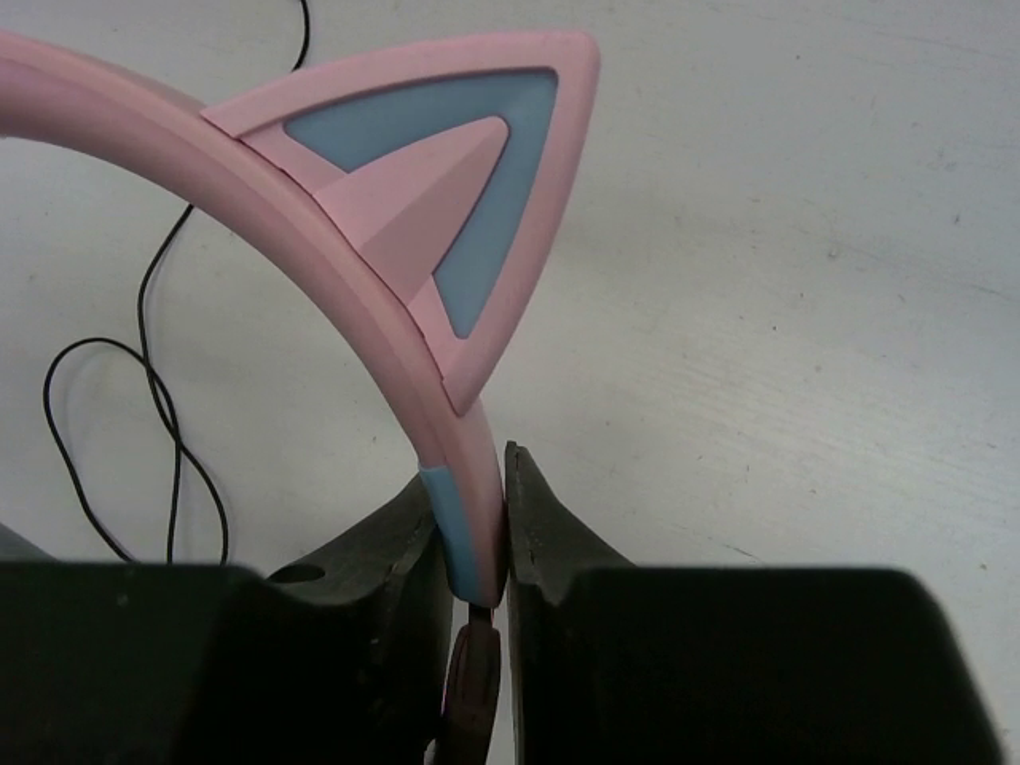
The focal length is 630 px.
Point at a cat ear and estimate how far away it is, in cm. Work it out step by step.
Location: (448, 209)
Edge pixels: (351, 246), (591, 41)
Apparent size = √((591 - 351)² + (246 - 41)²) = 316 px
Real size ≈ 4.1 cm
Depth = focal length · real size / apparent size = 630 · 4.1 / 316 = 8.2 cm
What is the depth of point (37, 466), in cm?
35.3
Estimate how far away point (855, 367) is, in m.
0.25
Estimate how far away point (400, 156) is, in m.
0.08
